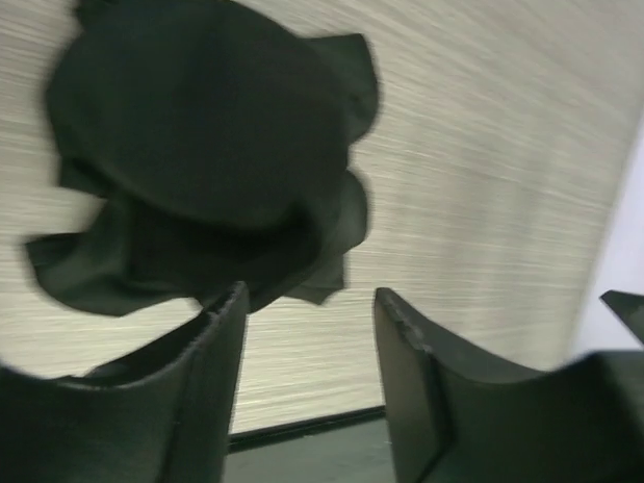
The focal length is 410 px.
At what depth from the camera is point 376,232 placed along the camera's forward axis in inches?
15.75

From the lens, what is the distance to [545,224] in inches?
22.61

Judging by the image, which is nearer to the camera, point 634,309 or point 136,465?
point 136,465

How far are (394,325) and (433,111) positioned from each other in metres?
0.342

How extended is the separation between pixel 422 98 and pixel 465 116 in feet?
0.222

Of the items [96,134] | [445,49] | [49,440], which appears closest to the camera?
[49,440]

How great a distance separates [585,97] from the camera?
1.823 feet

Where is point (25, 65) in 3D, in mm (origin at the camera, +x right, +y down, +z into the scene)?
(-165, -98, 226)

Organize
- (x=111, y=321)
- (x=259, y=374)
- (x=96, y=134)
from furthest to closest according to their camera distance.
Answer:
(x=259, y=374) → (x=111, y=321) → (x=96, y=134)

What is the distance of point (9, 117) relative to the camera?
22.7 centimetres

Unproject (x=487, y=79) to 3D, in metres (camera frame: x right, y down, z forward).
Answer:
(0.178, -0.174, 0.437)

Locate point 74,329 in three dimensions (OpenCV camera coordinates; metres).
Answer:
(-0.166, 0.059, 0.271)

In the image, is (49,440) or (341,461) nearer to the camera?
(49,440)

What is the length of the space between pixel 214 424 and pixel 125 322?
8.60 inches

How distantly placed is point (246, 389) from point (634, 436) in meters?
0.357

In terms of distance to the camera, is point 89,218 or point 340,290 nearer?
point 89,218

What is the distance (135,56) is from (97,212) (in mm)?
100

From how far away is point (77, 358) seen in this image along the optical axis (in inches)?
10.88

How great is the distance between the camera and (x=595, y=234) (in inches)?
26.55

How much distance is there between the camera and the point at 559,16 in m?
0.482

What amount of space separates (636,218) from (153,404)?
0.879 metres

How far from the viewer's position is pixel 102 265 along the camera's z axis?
0.265 meters

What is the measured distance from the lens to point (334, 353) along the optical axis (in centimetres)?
40.7
